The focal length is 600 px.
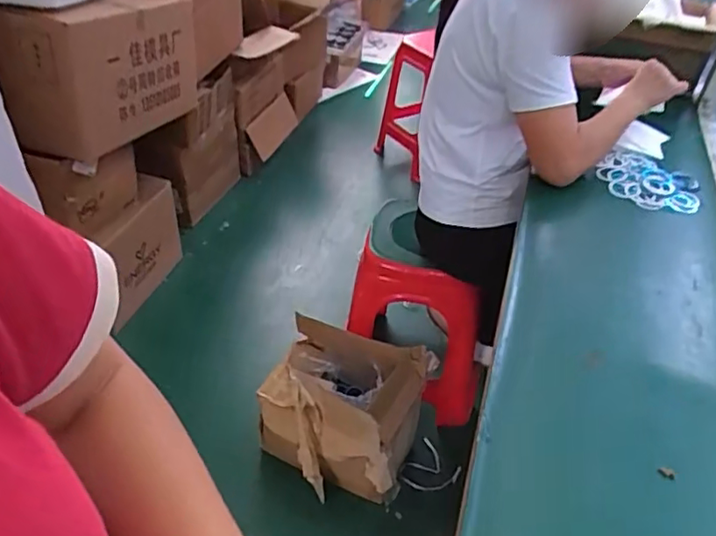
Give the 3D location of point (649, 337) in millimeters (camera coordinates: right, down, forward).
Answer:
(386, 94, 778)

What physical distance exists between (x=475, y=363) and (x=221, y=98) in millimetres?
1743

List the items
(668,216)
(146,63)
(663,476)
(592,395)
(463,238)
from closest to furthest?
(663,476) → (592,395) → (668,216) → (463,238) → (146,63)

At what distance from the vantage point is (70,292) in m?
0.30

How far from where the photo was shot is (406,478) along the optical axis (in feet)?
4.79

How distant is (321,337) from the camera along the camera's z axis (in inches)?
57.63

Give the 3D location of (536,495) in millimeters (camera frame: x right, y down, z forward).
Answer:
(191, 244, 612)

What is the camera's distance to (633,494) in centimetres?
60.8

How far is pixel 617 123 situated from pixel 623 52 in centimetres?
39.5

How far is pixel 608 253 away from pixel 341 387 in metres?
0.71

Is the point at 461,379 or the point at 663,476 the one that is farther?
the point at 461,379

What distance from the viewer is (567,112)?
3.531 ft

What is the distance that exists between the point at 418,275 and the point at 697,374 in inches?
28.15

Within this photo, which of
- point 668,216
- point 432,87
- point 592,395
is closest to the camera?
point 592,395

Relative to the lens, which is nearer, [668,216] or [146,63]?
[668,216]

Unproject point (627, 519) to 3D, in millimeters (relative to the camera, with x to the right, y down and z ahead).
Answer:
(277, 260, 586)

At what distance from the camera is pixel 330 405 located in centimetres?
129.2

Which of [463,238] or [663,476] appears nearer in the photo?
[663,476]

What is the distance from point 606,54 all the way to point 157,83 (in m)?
1.37

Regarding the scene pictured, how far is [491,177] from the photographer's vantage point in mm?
1168

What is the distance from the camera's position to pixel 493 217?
123.6cm

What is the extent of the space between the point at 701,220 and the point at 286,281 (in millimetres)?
1297

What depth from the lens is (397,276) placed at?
1.41 meters
